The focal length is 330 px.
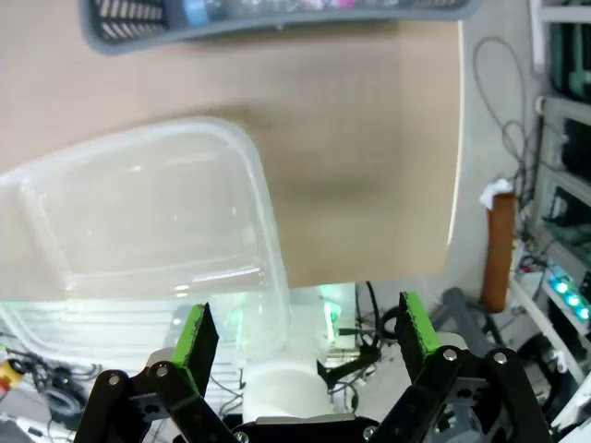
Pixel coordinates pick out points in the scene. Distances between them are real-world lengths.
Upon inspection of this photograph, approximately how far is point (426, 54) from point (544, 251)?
1357mm

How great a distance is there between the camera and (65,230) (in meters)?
0.33

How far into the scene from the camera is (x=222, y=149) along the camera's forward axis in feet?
0.98

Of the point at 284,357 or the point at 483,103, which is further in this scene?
the point at 483,103

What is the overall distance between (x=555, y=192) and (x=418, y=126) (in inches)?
51.11

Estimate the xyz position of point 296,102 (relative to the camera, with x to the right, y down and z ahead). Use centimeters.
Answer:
(0.1, -11.1, 28.1)

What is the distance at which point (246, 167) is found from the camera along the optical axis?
306mm

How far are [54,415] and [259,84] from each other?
1.06 meters

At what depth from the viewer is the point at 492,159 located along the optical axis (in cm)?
123.3

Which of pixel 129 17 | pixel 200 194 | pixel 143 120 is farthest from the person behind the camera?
pixel 200 194

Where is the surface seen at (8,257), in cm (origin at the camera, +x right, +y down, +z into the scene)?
(-40.2, 4.1, 34.4)

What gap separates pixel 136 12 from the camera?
0.606 ft

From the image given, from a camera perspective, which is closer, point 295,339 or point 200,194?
point 200,194

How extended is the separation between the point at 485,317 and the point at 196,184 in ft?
5.39

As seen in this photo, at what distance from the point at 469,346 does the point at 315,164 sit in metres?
1.38

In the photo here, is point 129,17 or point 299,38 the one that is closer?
point 129,17

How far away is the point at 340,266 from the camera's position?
362 mm

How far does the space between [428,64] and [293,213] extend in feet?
0.64

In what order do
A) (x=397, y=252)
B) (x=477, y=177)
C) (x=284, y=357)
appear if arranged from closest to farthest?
(x=397, y=252)
(x=284, y=357)
(x=477, y=177)

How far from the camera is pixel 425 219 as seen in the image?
338 mm

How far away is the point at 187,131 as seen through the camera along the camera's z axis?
0.946 feet

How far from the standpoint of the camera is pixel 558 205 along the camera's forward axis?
3.718 feet

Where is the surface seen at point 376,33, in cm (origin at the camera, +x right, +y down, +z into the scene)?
(7.0, -17.0, 25.2)
